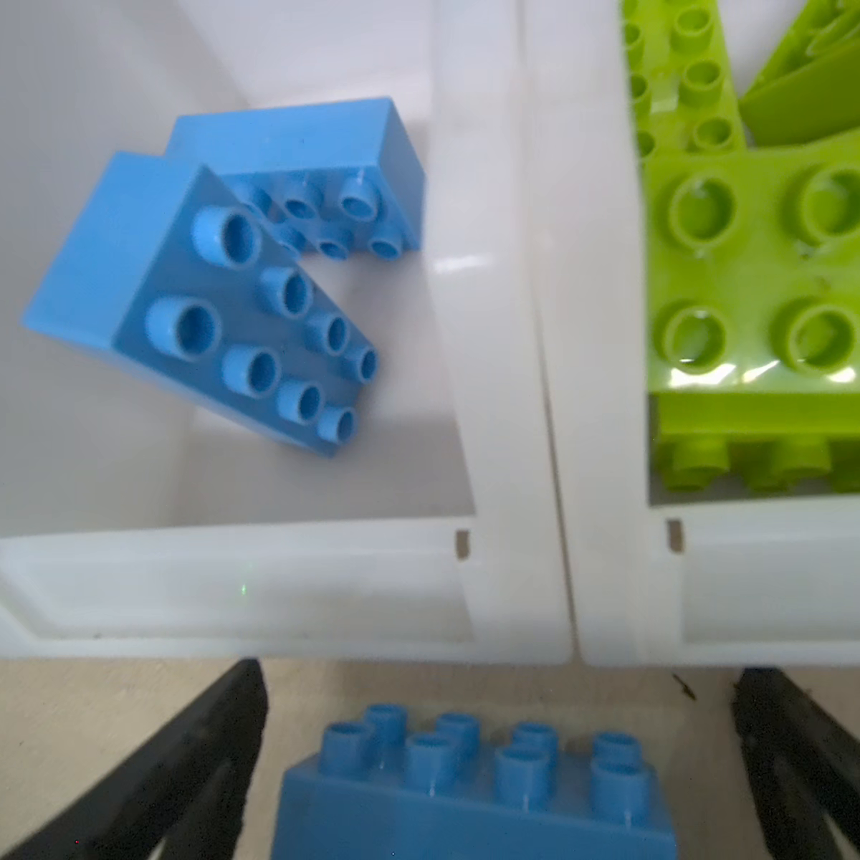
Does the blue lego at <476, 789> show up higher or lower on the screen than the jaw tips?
lower
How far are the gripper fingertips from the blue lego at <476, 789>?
17 millimeters
